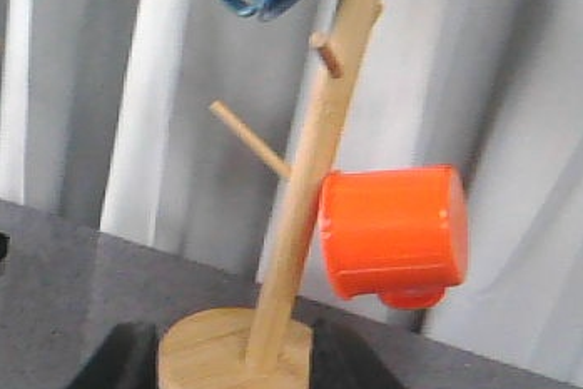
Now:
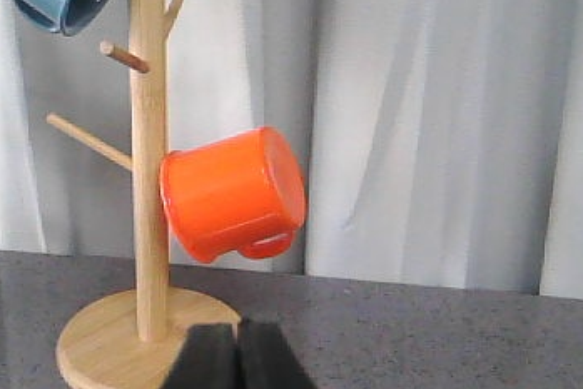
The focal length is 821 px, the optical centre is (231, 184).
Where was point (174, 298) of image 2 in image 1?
[288, 328]
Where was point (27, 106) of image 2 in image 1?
[177, 88]
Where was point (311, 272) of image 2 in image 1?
[430, 335]
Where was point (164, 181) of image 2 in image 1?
[325, 200]
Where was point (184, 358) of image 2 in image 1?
on the gripper
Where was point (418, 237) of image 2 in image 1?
[563, 325]
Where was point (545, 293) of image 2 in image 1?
out of view
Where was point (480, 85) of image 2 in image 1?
out of view
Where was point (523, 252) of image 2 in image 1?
out of view
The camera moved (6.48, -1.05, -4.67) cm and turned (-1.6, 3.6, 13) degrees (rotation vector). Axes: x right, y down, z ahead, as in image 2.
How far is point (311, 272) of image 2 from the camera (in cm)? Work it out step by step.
Same point in image 1: (430, 335)
Lens distortion: small
Corrected for the turn = (430, 335) rotated by (1.6, -3.6, -13) degrees = (401, 268)
Shift in x = 401 - 311 = 90 px
Pixels from centre = 401 - 231 = 170 px
Depth = (focal length × move right - pixels from centre × move ahead) / shift = (821 × 6.48 - 170 × (-4.67)) / 90 = (5320.08 - (-793.9)) / 90 = 6113.98 / 90 = 67.9 cm
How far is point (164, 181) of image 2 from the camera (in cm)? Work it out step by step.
Same point in image 1: (325, 200)
Lens distortion: small
Corrected for the turn = (325, 200) rotated by (1.6, -3.6, -13) degrees = (272, 162)
Shift in x = 272 - 164 = 108 px
Pixels from centre = 272 - 231 = 41 px
Depth = (focal length × move right - pixels from centre × move ahead) / shift = (821 × 6.48 - 41 × (-4.67)) / 108 = (5320.08 - (-191.47)) / 108 = 5511.55 / 108 = 51.0 cm
